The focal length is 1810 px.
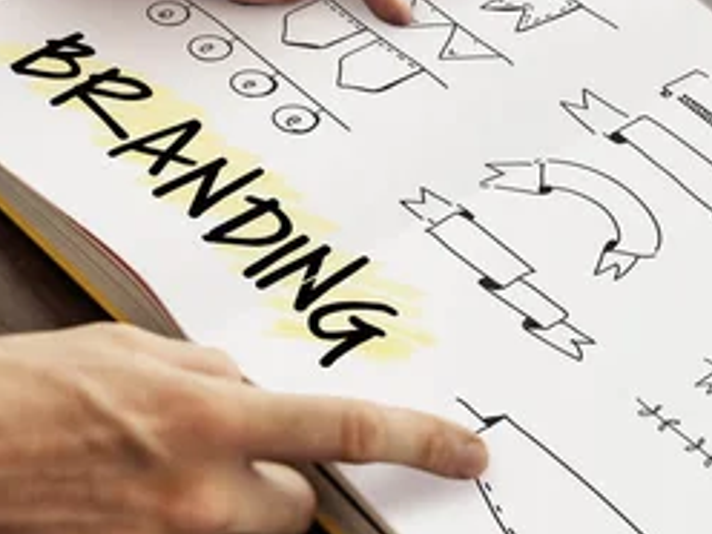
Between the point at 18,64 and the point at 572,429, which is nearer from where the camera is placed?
the point at 572,429

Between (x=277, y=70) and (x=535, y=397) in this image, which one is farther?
(x=277, y=70)

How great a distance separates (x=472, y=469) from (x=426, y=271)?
0.33ft

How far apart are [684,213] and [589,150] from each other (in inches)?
2.0

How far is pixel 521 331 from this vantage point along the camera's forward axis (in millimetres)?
682

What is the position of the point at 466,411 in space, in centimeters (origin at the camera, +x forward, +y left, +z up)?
(66, -4, -5)

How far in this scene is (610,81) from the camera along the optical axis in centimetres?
79

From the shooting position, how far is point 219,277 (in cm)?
70

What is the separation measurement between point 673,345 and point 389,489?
0.42 feet

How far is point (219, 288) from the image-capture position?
0.69 m

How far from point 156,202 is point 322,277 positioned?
8 cm

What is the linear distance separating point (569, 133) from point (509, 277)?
92 millimetres

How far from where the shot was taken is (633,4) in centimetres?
83

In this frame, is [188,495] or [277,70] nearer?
[188,495]

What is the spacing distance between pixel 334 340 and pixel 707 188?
18 cm

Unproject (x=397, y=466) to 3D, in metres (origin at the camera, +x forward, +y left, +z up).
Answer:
(0.64, -0.01, -0.07)

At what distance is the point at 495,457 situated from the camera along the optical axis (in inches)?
25.3

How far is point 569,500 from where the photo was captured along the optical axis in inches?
24.8

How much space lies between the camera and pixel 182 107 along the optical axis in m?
0.77

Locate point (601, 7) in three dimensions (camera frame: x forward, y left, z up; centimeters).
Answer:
(83, -11, 12)

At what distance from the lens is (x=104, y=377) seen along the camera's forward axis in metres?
0.65
